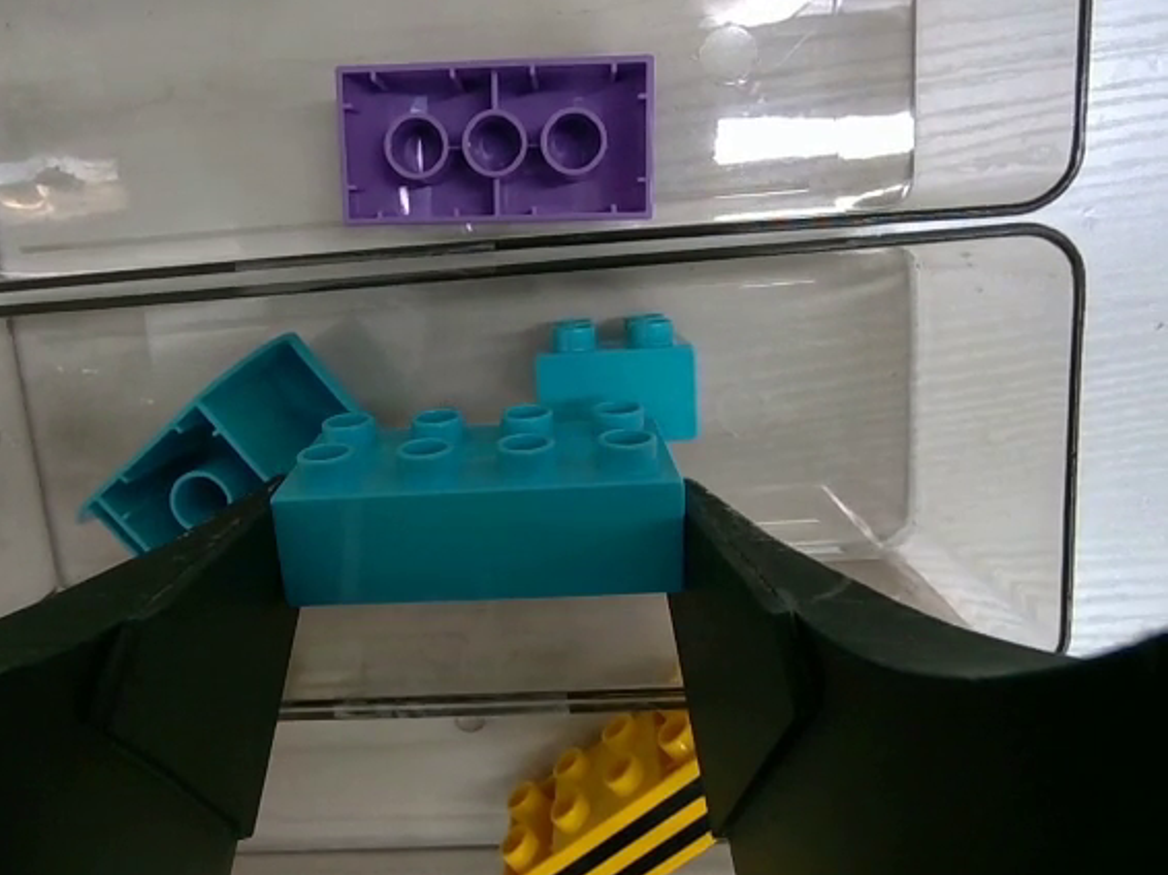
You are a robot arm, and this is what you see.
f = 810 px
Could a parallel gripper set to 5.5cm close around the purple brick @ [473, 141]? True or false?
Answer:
True
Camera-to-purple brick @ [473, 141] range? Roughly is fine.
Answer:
Approx. 16cm
